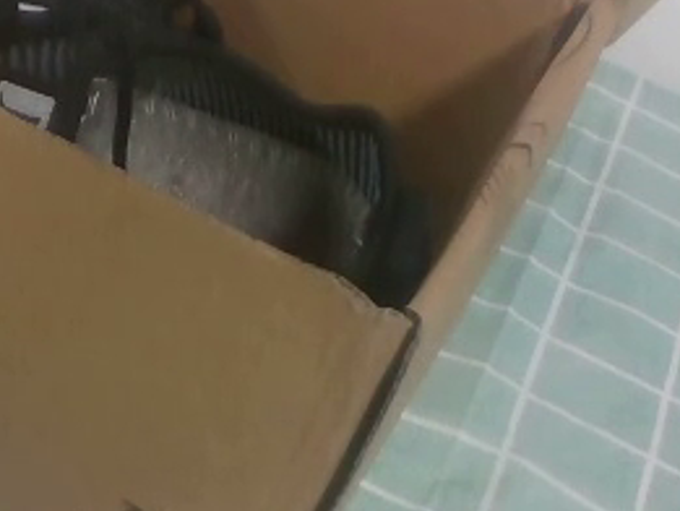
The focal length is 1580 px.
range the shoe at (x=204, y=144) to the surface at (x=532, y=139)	9 cm
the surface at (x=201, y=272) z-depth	35 cm
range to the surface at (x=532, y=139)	44 cm
